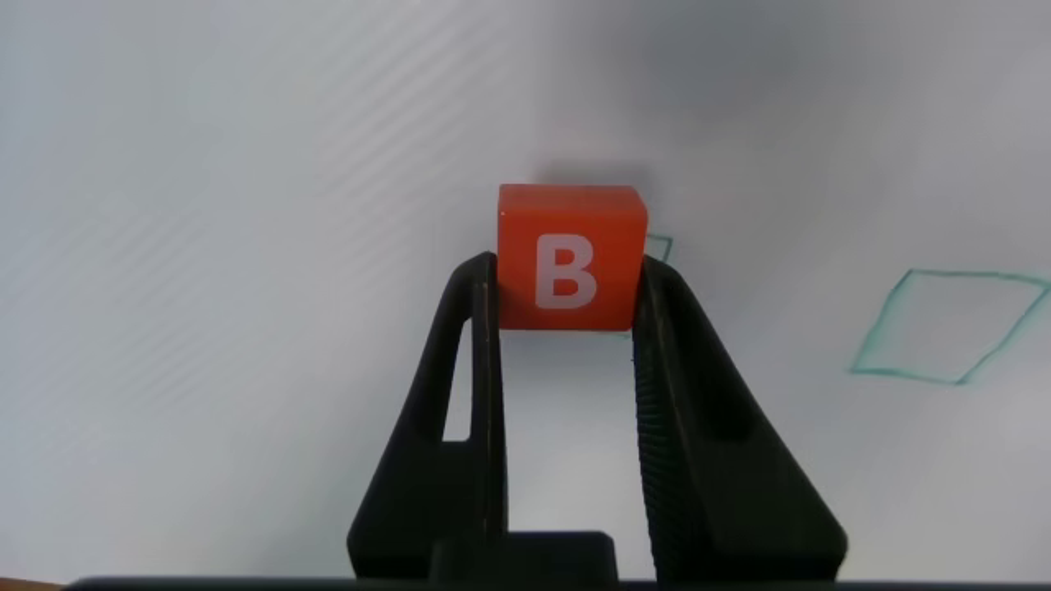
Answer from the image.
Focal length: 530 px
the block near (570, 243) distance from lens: 109 millimetres
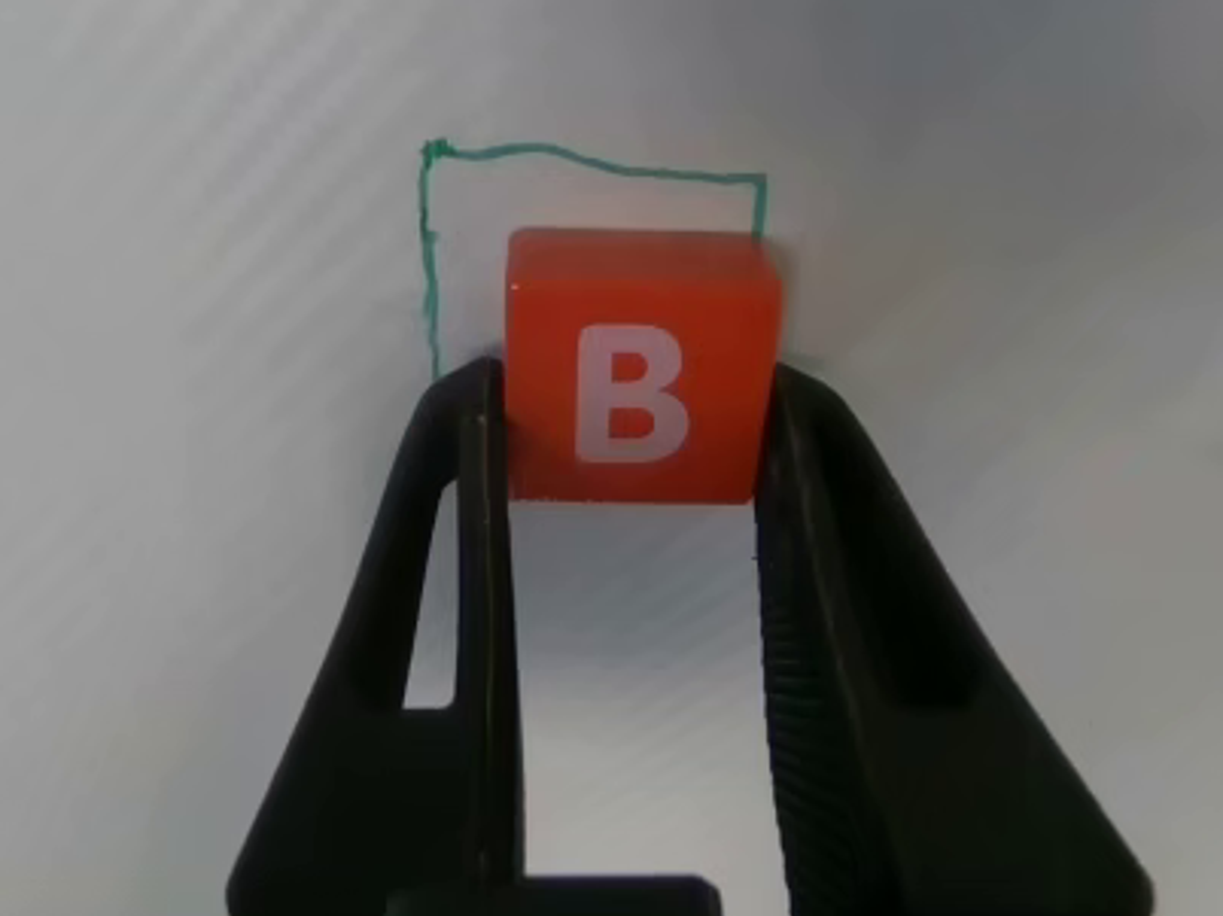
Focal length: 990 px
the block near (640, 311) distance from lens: 106 millimetres
